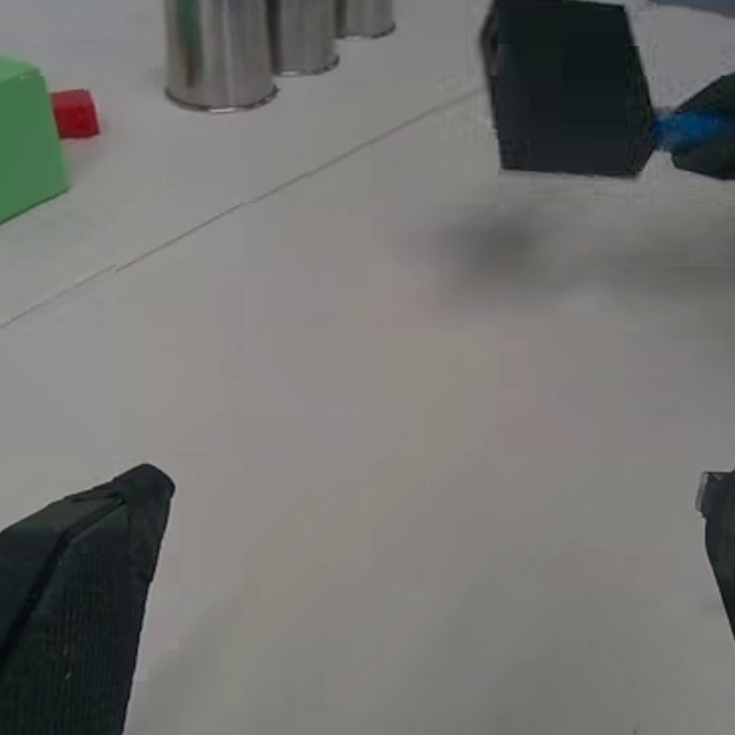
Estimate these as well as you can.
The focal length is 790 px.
the small black box @ (x=566, y=82) z distance from camera (cm): 23.6
the small black box @ (x=566, y=82) - width (cm): 4.8
